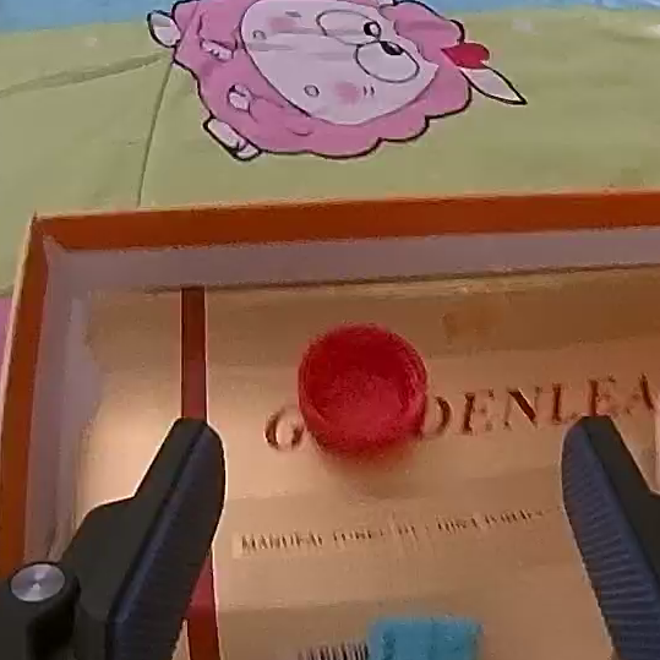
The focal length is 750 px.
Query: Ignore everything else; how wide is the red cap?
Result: about 3.0 cm
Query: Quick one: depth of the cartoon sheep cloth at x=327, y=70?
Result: about 26.4 cm
